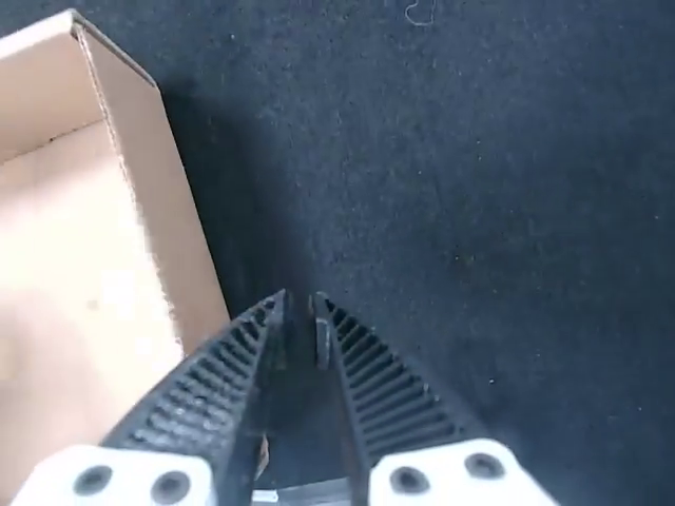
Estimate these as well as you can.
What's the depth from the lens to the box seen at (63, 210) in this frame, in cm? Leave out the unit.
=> 19.4
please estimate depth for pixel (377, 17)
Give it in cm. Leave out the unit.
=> 17.9
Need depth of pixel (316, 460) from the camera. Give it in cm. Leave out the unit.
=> 17.5
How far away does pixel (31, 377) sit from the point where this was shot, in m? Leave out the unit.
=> 0.192
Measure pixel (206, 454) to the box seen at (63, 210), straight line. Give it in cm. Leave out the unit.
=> 15.2
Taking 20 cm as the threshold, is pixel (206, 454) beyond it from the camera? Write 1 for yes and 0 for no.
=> 0
